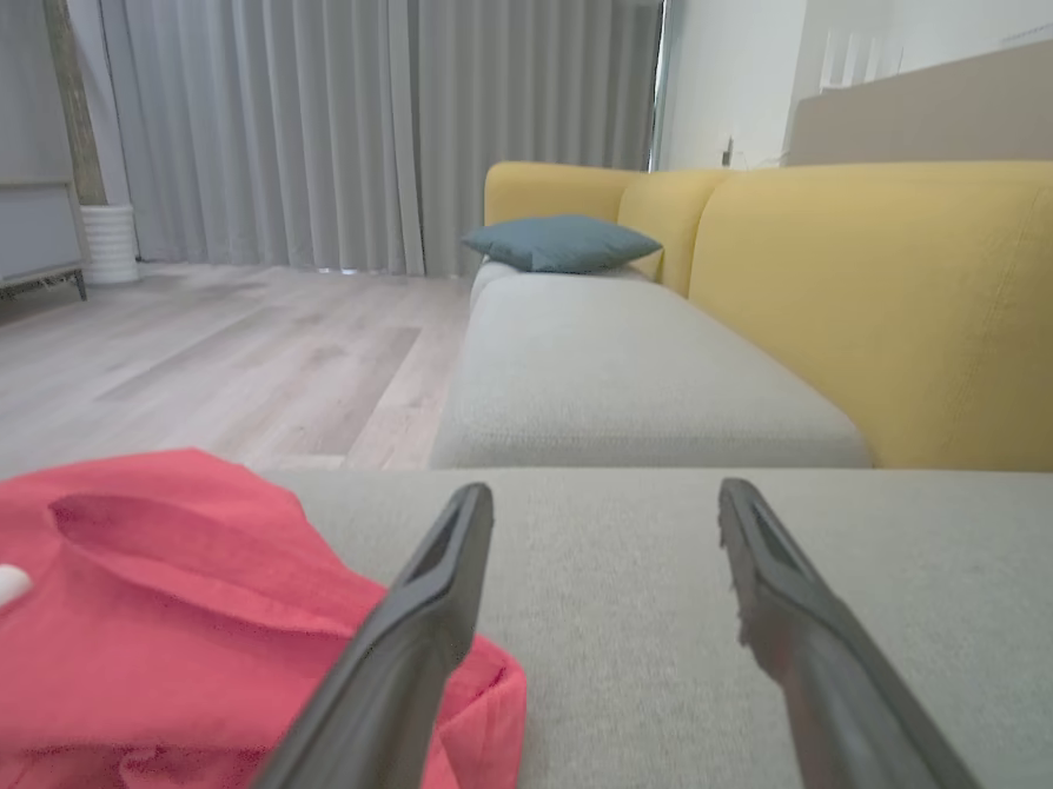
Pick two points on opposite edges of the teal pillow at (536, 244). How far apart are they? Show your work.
Actual span ~ 61.9 cm
Edge pixels: (465, 244), (659, 244)
Apparent span = 659 - 465 = 194 px
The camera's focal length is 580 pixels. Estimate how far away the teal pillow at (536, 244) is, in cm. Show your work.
Depth = focal length * actual span / apparent span = 580 * 61.9 / 194 = 185.1 cm
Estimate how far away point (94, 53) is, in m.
2.78
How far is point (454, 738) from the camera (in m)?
0.22
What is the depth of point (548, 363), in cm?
81.2
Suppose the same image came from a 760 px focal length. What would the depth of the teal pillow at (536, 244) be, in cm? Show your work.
Depth = focal length * actual span / apparent span = 760 * 61.9 / 194 = 242.5 cm
